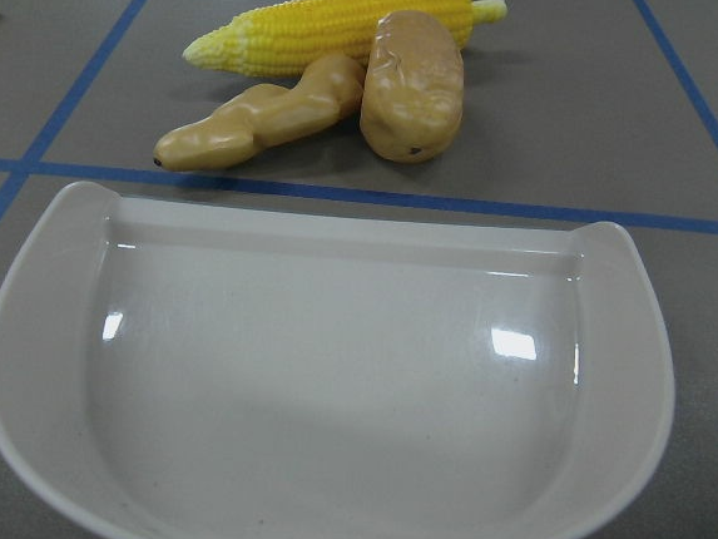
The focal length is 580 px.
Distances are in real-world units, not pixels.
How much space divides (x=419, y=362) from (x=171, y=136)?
0.167 meters

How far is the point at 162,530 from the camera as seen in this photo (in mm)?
188

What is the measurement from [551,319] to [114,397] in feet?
0.601

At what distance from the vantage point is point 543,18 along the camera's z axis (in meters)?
0.453

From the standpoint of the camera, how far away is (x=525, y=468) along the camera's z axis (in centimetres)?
21.2

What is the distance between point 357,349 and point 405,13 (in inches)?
7.76

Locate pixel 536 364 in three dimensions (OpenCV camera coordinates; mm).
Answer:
(73, 39, 241)

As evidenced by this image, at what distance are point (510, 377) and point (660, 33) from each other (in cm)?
35.3

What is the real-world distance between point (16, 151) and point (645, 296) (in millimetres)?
319

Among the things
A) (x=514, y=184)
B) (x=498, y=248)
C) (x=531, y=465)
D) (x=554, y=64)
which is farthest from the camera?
(x=554, y=64)

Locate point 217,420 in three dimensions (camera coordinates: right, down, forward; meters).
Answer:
(-0.053, 0.056, 0.217)

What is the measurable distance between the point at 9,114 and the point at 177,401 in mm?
223

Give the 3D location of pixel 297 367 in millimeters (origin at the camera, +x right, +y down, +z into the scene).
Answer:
(-25, 39, 233)

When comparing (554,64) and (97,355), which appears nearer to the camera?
(97,355)

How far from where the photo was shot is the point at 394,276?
26.7 cm

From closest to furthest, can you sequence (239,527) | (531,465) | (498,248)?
(239,527)
(531,465)
(498,248)

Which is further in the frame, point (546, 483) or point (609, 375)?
point (609, 375)

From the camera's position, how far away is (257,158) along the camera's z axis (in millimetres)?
320

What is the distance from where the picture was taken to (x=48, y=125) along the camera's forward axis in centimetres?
32.9

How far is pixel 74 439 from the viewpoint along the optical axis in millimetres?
204

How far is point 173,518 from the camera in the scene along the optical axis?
193 mm

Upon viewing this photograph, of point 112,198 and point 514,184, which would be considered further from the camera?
point 514,184

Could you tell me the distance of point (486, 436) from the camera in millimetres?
219
